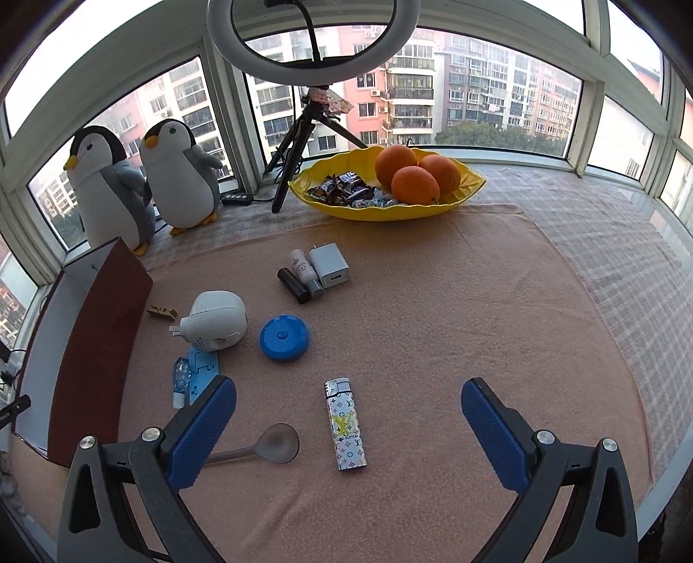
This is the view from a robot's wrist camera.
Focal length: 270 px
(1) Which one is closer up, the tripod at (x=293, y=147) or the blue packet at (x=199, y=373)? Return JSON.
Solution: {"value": "blue packet"}
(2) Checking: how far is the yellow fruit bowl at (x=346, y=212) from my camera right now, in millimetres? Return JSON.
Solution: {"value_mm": 325}
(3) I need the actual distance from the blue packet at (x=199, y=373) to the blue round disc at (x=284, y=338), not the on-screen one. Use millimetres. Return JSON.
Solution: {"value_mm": 103}
